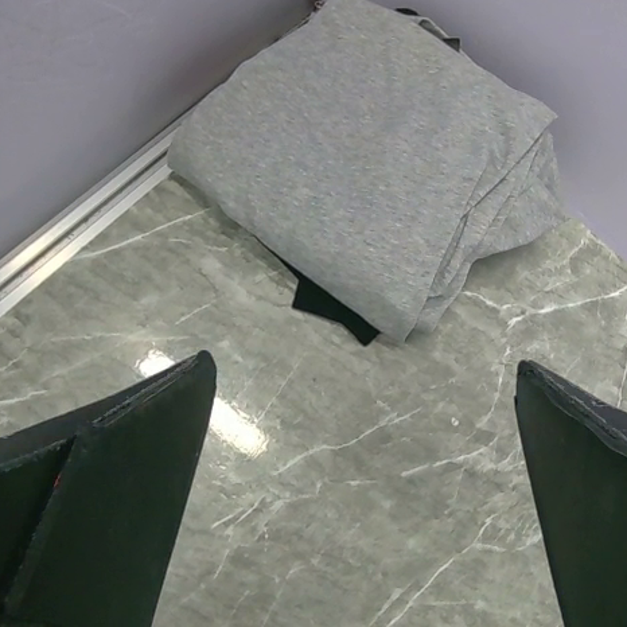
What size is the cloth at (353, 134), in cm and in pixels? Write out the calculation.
Actual size ≈ 26.1 cm
Endpoints: (255, 56), (500, 251)
Size in the image = √((500 − 255)² + (251 − 56)²) = 313 px
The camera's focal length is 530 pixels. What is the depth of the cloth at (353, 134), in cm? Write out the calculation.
Depth = focal length × actual size ÷ size in the image = 530 × 26.1 ÷ 313 = 44.2 cm
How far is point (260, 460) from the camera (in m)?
0.399
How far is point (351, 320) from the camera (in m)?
0.452
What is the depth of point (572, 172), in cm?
54.2
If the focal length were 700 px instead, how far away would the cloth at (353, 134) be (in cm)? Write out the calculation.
Depth = focal length × actual size ÷ size in the image = 700 × 26.1 ÷ 313 = 58.4 cm
